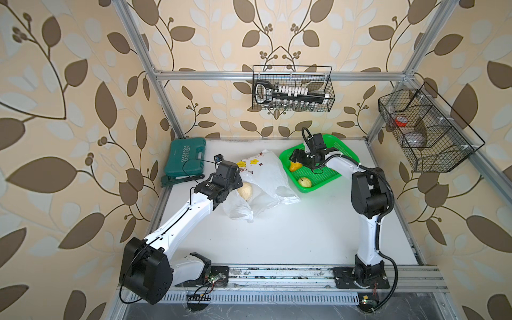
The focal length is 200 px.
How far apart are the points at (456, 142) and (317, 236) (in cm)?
61.6
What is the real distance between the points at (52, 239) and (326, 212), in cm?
97.2
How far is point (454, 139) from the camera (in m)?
0.677
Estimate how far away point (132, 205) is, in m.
0.831
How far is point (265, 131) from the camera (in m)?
1.236
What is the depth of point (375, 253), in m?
0.633
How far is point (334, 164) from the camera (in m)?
0.735
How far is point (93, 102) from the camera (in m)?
0.638
